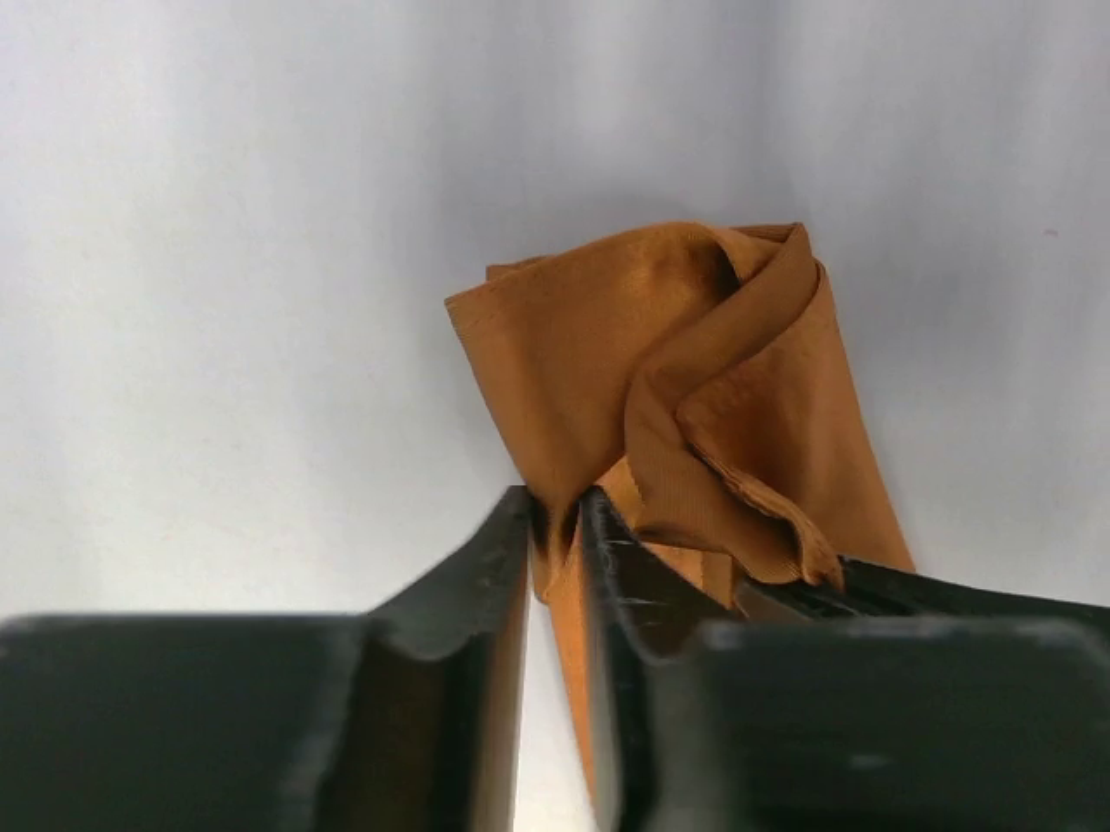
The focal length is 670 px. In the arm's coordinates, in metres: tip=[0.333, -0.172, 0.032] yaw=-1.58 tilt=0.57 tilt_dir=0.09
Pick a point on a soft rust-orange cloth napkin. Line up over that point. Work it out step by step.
Soft rust-orange cloth napkin: pixel (661, 363)
Where the gripper would land: (548, 490)
Gap right in the picture ≈ 0.023 m
Gap up in the picture ≈ 0.032 m
Picture right, in the arm's axes = (cos(yaw), sin(yaw)) = (cos(-1.58), sin(-1.58)) = (-0.009, -1.000)
Picture up, in the arm's axes = (-sin(yaw), cos(yaw)) = (1.000, -0.009)
Move = gap right · picture right + gap up · picture up = 0.023 · (-0.009, -1.000) + 0.032 · (1.000, -0.009) = (0.032, -0.023) m
Target = tip + move = (0.333, -0.172) + (0.032, -0.023) = (0.365, -0.195) m
Distance to move = √(0.032² + (-0.023)²) = 0.039 m
Lined up before the move (within 0.02 m)? 0.039 ≥ 0.02, so no
